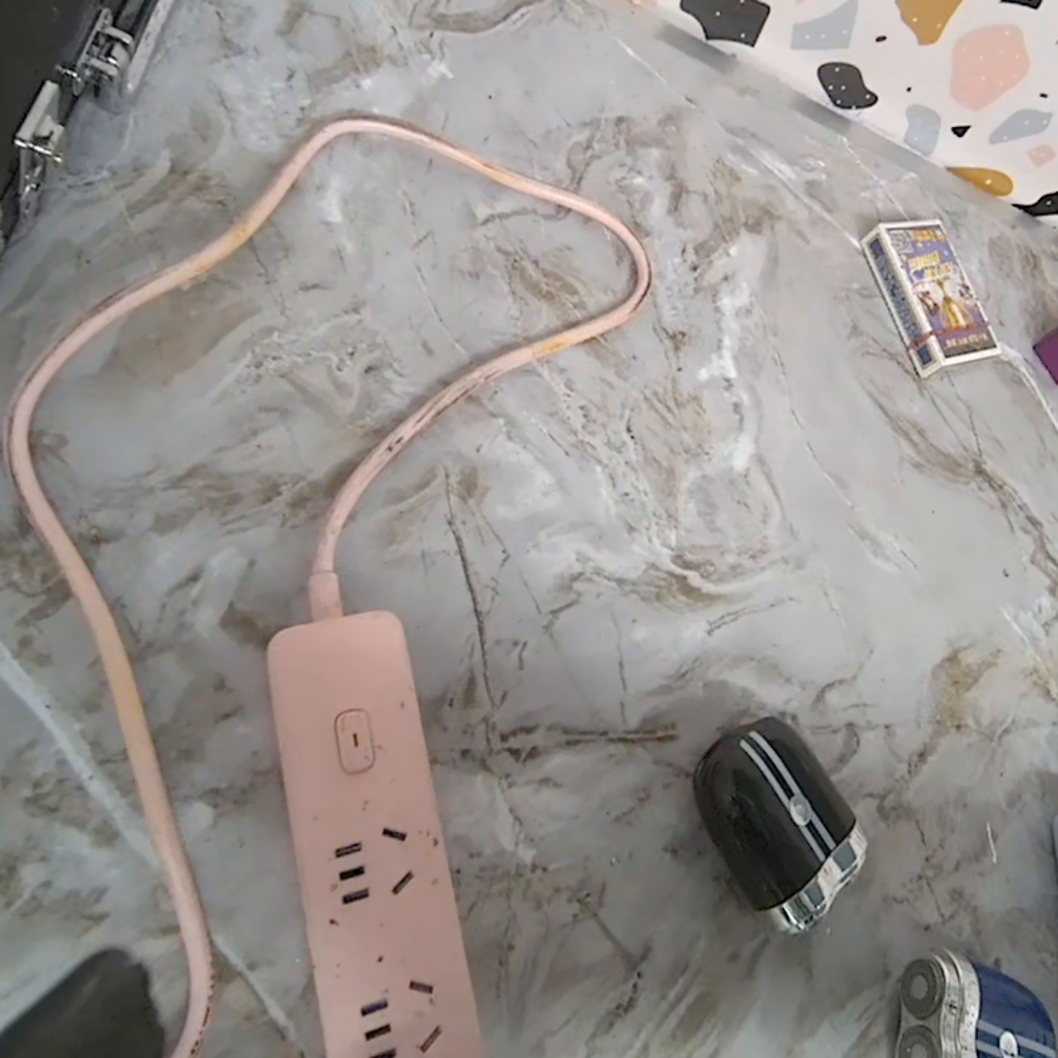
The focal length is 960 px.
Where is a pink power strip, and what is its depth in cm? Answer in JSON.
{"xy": [401, 1027], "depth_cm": 28.4}
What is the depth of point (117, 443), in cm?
33.0
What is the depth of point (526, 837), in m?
0.350
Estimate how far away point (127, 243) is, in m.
0.356
